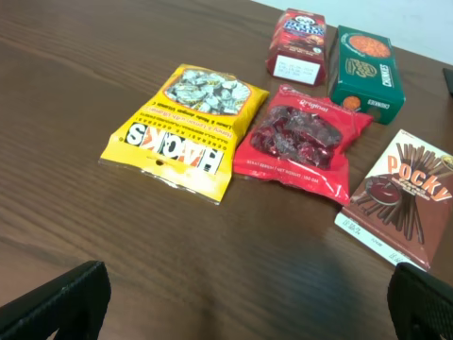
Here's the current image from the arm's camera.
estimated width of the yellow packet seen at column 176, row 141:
98mm.
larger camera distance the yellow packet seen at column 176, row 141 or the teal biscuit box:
The teal biscuit box.
